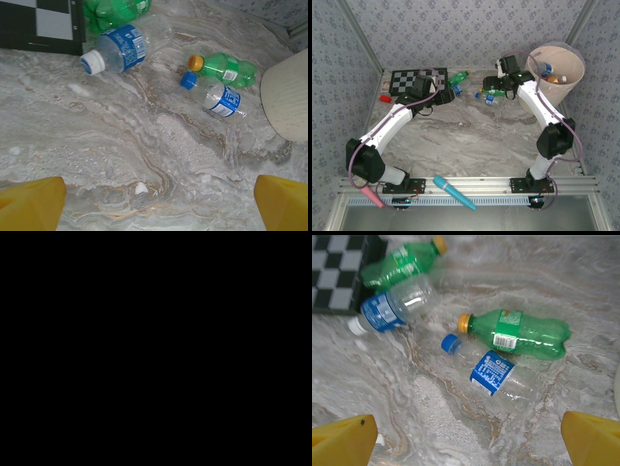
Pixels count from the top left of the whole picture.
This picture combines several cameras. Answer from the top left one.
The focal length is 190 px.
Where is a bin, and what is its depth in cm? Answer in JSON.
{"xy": [288, 101], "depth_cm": 42.5}
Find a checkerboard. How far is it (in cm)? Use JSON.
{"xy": [38, 24], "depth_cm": 24.0}
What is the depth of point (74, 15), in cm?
26.4
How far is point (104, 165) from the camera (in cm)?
27.9
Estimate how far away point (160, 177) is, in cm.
31.5
